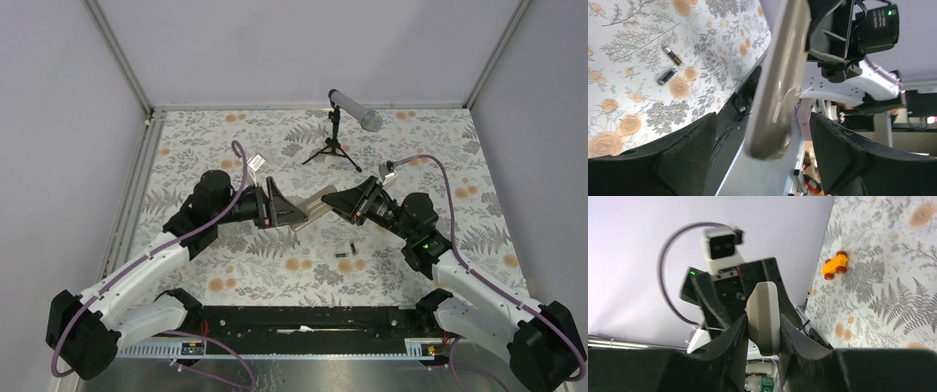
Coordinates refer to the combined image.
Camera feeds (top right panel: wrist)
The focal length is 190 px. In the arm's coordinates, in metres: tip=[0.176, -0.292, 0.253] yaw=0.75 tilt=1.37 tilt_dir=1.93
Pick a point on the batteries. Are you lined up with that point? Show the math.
Batteries: at (671, 56)
Where the gripper would land, going straight down: (615, 127)
Gap right in the picture ≈ 0.064 m
Gap up in the picture ≈ 0.136 m
Picture right, in the arm's axes = (cos(yaw), sin(yaw)) = (cos(0.75), sin(0.75)) = (0.732, 0.682)
Picture up, in the arm's axes = (-sin(yaw), cos(yaw)) = (-0.682, 0.732)
Move = gap right × picture right + gap up × picture up = 0.064 × (0.732, 0.682) + 0.136 × (-0.682, 0.732) = (-0.046, 0.143) m
Goal = tip + move = (0.176, -0.292) + (-0.046, 0.143) = (0.130, -0.149) m
Length of the move = √((-0.046)² + 0.143²) = 0.150 m
Lined up (within 0.02 m)? 0.150 ≥ 0.02, so no
